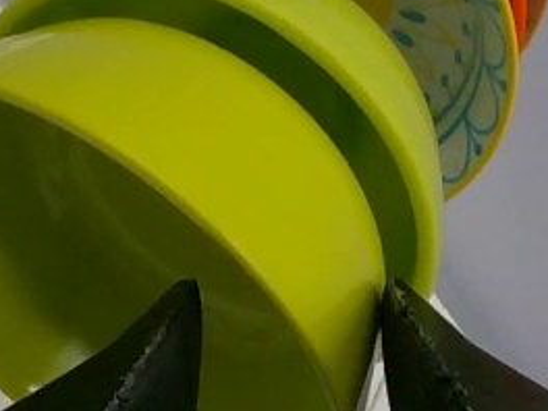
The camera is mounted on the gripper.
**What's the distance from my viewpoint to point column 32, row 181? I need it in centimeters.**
approximately 18.7 centimetres

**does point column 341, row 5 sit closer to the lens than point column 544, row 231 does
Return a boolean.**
true

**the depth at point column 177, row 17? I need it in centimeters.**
approximately 15.6 centimetres

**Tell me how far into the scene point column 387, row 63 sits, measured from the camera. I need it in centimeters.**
approximately 16.0 centimetres

